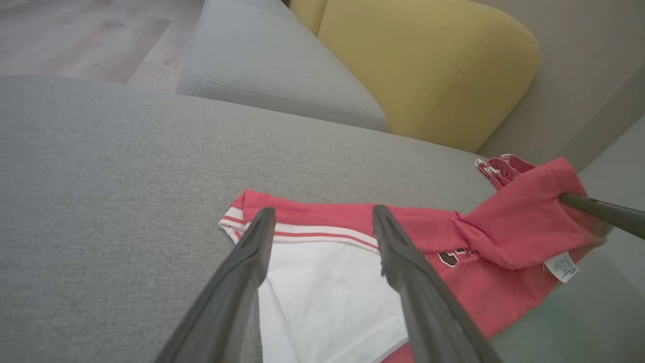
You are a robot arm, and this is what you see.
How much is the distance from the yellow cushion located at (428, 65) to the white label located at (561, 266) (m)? approx. 0.60 m
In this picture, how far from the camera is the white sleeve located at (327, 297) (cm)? approx. 18 cm
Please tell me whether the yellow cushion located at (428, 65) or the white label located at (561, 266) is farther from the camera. the yellow cushion
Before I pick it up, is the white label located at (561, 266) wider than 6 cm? no
